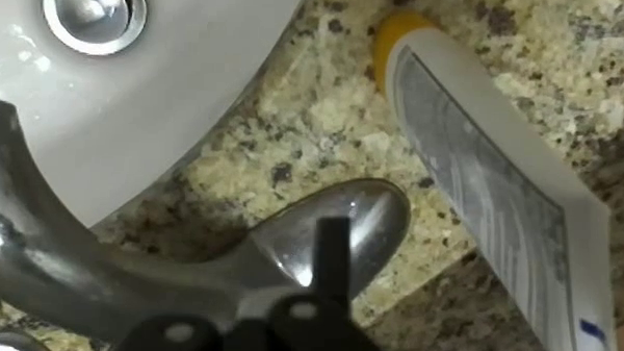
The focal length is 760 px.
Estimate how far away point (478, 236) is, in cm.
20.0
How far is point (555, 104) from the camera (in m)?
0.294
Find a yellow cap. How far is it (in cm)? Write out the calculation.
Pixel: (399, 24)
Endpoints: (373, 67), (417, 14)
Apparent size = √((417 - 373)² + (67 - 14)²) = 69 px
True size ≈ 2.4 cm
Depth = focal length · true size / apparent size = 760 · 2.4 / 69 = 26.4 cm
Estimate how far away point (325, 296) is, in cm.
12.6
